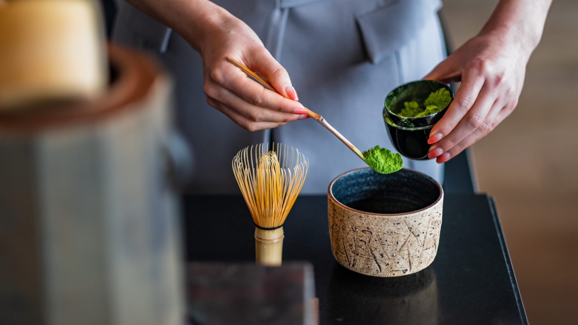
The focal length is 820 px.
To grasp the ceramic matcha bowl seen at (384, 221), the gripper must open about 10.1 cm.
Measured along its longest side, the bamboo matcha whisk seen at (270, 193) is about 11.0 cm.
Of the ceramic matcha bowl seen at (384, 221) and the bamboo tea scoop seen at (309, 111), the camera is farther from the bamboo tea scoop.
